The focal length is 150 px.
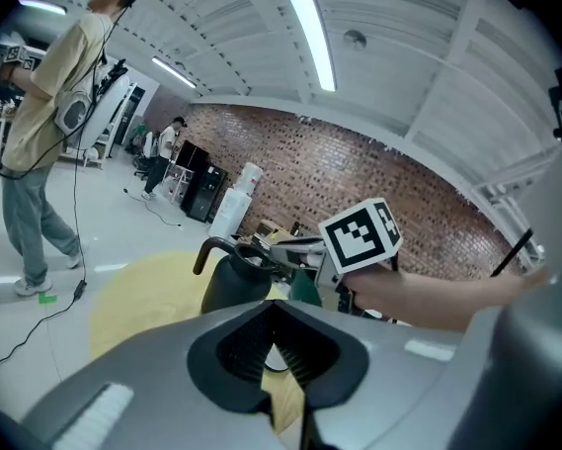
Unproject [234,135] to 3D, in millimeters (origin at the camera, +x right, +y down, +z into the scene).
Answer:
(-906, -1769, 2654)

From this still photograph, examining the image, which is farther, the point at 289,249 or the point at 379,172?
the point at 379,172

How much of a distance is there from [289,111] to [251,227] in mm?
2112

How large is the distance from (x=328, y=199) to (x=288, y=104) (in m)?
1.854

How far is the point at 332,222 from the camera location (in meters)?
0.164

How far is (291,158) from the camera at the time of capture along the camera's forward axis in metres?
2.212

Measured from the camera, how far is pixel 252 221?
2.427m

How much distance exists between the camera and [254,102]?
8.255 feet

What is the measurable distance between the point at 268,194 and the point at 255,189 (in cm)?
26.0

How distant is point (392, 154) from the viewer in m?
1.681

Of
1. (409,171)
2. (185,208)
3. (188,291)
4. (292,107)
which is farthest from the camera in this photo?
(185,208)

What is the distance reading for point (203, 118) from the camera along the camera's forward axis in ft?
10.108

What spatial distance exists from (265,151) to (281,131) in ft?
1.484

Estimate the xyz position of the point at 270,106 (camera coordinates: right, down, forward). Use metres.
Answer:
(-0.190, -2.208, 2.376)

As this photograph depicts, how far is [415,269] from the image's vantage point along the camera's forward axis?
1535 millimetres

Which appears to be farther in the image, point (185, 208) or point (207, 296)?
point (185, 208)

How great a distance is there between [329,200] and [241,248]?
187.2 centimetres

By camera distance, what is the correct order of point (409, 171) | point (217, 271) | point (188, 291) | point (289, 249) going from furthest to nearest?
point (409, 171)
point (188, 291)
point (217, 271)
point (289, 249)

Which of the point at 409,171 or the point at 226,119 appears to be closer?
the point at 409,171

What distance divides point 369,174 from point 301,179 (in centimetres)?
95.2

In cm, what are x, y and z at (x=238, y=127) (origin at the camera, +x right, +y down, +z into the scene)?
(-83.3, -195.8, 263.2)

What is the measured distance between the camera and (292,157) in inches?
86.85

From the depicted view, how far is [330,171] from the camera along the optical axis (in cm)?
199.6
